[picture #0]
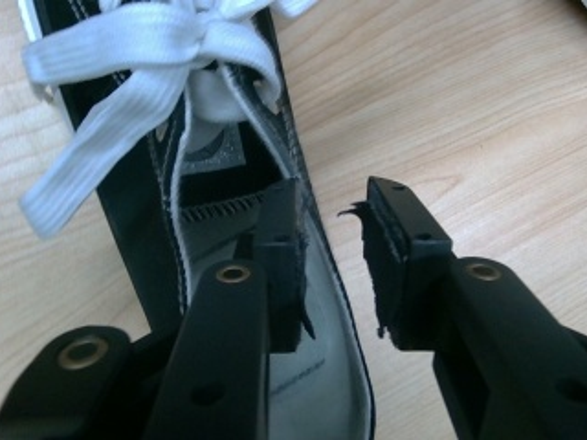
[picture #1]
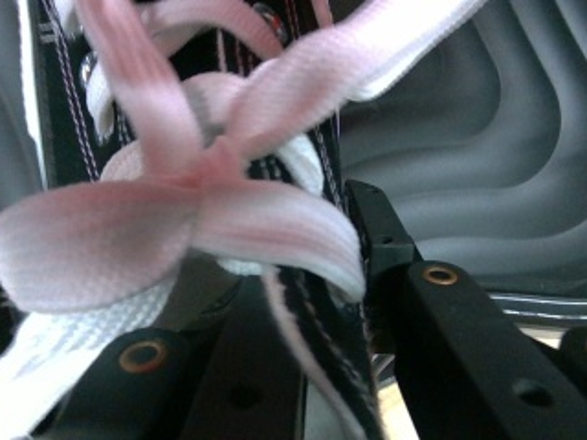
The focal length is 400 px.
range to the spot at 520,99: 17 cm
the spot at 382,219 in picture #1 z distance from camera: 9 cm
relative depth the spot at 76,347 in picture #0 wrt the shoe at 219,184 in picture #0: -7 cm
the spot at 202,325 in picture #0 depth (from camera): 6 cm
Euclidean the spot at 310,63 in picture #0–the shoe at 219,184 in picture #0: 8 cm
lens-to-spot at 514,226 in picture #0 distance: 19 cm
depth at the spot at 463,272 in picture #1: 8 cm
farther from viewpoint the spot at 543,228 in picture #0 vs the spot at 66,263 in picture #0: the spot at 543,228 in picture #0
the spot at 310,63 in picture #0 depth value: 18 cm
